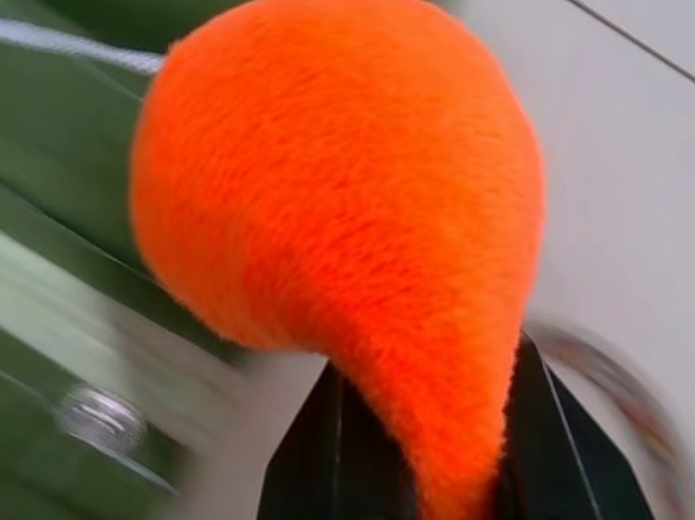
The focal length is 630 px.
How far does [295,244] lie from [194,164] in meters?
0.017

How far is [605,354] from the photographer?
16.1cm

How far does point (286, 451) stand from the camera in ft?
0.205

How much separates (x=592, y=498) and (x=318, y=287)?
0.110ft

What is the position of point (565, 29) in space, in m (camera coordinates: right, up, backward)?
(0.078, 0.082, -0.221)

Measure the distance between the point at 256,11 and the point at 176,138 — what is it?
21mm

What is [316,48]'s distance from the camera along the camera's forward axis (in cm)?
7.4

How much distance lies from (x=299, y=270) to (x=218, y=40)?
34mm

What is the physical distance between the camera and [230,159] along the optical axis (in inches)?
2.82

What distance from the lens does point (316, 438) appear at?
0.063 meters

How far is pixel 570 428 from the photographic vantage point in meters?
0.064

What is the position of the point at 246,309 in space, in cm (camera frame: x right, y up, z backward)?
(-1.2, -0.6, -7.3)

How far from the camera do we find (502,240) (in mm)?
64

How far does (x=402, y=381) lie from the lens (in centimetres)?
6.1

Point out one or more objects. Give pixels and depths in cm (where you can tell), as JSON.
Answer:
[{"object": "thin cord", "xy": [7, 29]}, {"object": "orange fluffy ball", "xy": [341, 189], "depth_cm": 6.5}]
